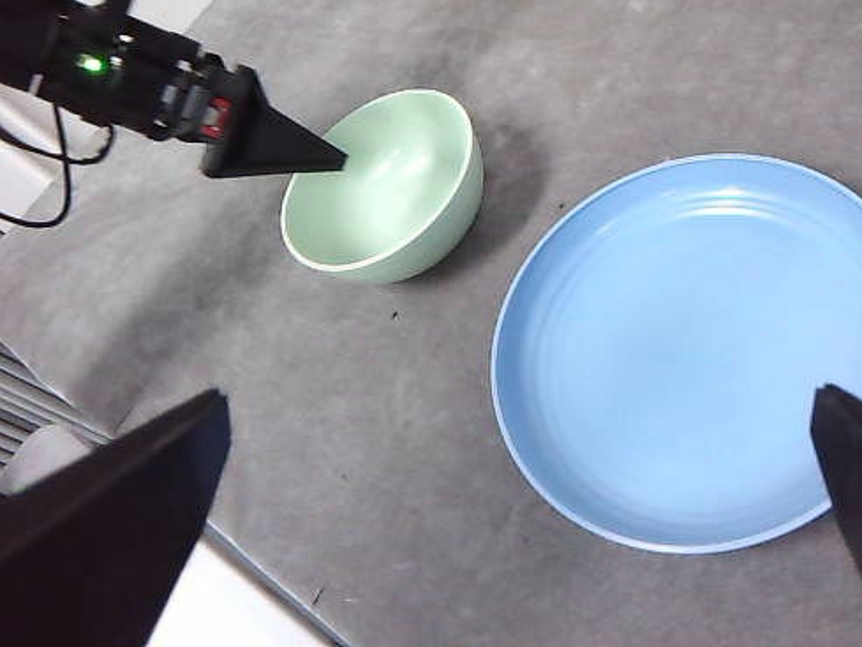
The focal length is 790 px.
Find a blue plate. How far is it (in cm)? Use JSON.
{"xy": [707, 351], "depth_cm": 37.9}
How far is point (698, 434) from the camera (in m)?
0.359
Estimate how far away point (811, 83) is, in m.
0.445
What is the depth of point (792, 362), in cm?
36.0
